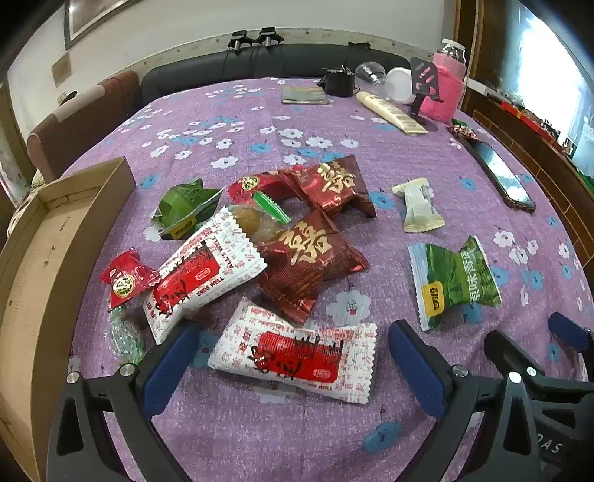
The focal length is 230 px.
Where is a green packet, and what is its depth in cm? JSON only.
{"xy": [186, 204], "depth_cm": 12.9}
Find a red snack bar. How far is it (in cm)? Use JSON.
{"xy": [308, 255], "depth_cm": 10.7}
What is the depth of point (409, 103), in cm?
34.5
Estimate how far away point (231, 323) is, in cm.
10.2
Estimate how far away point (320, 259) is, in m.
0.107
